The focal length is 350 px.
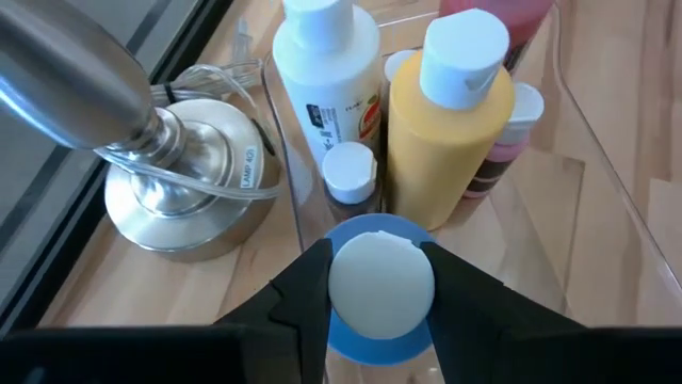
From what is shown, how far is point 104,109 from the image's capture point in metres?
0.163

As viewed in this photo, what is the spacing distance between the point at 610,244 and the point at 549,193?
0.172ft

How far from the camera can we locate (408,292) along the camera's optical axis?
0.287 ft

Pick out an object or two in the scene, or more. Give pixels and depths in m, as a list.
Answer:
- small bottle (350, 175): 0.166 m
- yellow bottle (448, 139): 0.135 m
- blue bottle (379, 336): 0.087 m
- white bottle (324, 64): 0.144 m

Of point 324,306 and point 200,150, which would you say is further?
point 200,150

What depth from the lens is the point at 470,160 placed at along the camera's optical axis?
0.150 metres

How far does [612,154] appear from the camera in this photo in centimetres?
26.6

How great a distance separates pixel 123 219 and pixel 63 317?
0.329 feet

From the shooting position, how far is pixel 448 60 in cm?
11.2

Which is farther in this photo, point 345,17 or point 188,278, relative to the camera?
point 188,278

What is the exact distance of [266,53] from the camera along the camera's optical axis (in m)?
0.333

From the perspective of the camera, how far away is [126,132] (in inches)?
7.08

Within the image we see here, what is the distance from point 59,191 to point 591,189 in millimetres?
431

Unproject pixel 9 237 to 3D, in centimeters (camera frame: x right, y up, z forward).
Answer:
(-27.7, -3.5, 28.2)

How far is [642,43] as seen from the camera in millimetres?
297

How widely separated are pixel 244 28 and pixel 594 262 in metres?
0.367

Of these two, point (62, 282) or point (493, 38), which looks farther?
point (62, 282)

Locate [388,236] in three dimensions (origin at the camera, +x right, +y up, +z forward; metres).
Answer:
(0.012, -0.011, 0.092)
